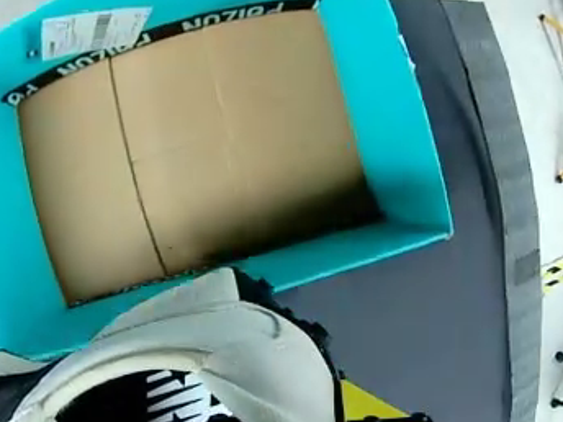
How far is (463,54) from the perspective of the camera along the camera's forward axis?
1.350ft

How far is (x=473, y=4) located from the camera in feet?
1.358

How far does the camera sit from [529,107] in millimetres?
1277

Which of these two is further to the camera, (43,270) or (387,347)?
(387,347)

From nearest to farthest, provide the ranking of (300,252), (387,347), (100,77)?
(300,252), (100,77), (387,347)

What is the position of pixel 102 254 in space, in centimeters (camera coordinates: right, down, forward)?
(-20.8, 4.3, 35.7)

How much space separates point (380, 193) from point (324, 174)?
0.217 ft

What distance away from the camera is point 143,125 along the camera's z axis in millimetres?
358

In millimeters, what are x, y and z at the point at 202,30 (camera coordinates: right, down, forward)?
(-98, -215, 360)

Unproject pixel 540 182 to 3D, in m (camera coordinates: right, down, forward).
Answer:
(1.223, -0.182, 1.302)

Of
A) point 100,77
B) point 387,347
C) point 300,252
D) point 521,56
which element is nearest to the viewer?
point 300,252

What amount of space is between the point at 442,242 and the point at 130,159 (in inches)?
15.67

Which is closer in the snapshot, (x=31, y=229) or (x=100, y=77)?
(x=31, y=229)

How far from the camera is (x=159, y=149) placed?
1.189 ft

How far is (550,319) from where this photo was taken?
4.468 ft

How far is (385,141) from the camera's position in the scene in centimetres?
31.6

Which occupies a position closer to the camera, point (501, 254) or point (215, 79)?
point (215, 79)

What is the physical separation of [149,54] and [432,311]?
48.7cm

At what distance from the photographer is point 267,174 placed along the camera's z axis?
0.378 meters

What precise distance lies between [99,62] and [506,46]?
1.679m

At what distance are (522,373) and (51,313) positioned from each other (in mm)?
731

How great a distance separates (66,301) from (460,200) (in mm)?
522

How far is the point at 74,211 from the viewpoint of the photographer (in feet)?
1.149
